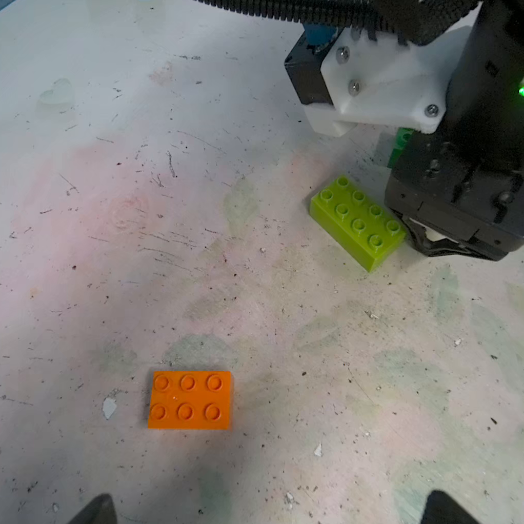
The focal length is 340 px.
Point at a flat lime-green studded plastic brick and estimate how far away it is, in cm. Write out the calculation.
Pixel: (357, 227)
Edge pixels: (322, 189), (390, 254)
Span in pixels = √((390 - 322)² + (254 - 189)²) = 94 px
True span ≈ 6.3 cm
Depth = focal length · true span / span in pixels = 340 · 6.3 / 94 = 22.8 cm
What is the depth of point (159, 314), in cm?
24.1
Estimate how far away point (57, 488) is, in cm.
20.8
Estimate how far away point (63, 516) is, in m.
0.203
